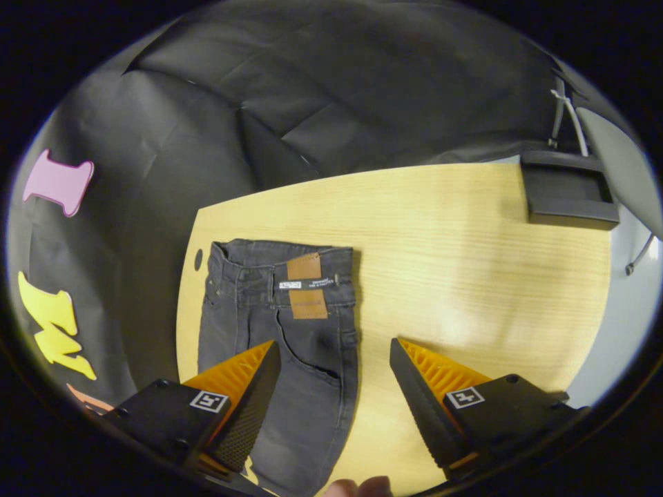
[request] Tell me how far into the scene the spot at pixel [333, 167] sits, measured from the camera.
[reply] around 37.5in
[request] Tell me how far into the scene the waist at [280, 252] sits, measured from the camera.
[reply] around 9.6in
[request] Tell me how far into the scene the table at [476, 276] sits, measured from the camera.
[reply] around 5.2in
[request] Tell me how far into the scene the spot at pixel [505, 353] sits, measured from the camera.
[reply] around 4.0in
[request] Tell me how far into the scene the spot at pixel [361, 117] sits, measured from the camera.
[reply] around 27.5in
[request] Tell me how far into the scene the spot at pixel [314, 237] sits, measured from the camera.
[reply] around 9.2in
